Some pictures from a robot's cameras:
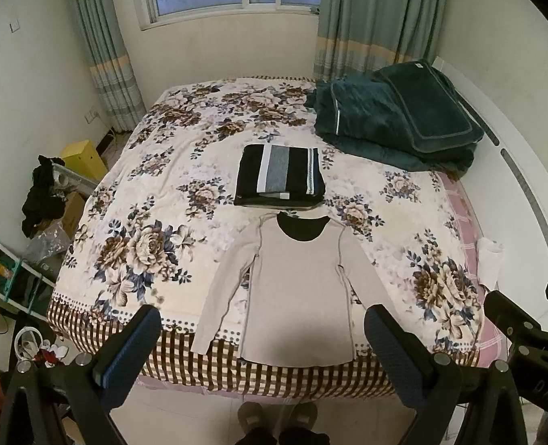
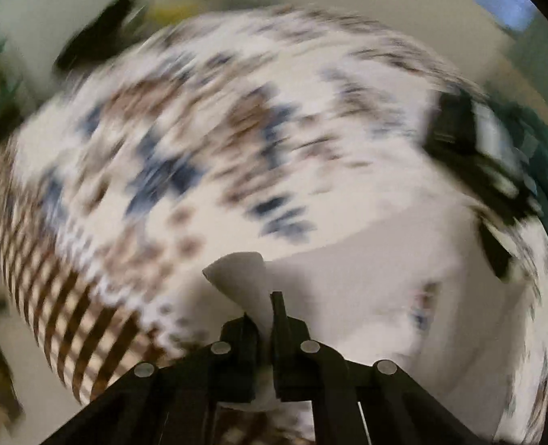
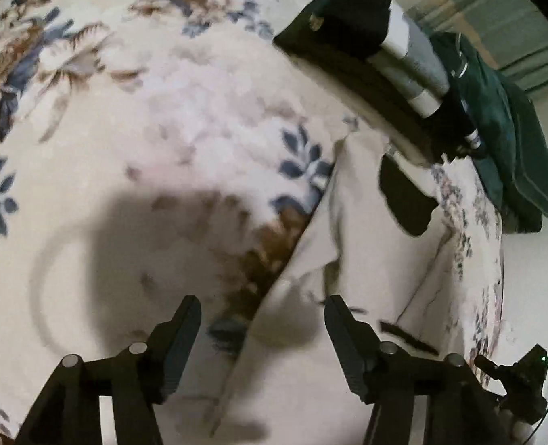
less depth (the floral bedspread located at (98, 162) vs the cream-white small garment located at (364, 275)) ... the floral bedspread
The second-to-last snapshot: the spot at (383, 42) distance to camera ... 63.3 cm
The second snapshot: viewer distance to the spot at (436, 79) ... 57.6 cm
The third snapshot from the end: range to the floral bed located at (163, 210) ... 74.5 cm
